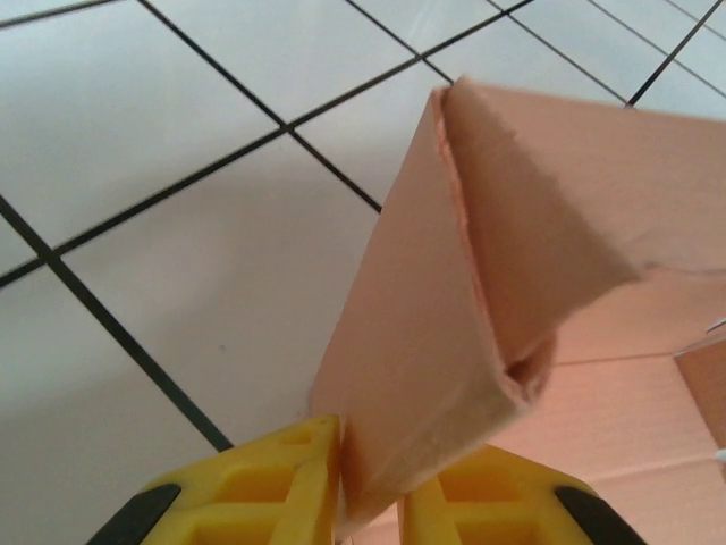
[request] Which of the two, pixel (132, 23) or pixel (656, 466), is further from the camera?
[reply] pixel (132, 23)
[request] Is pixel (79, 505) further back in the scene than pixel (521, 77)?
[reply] no
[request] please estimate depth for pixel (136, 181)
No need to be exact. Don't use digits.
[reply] sixteen centimetres
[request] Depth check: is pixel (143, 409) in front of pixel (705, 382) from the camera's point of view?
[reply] yes
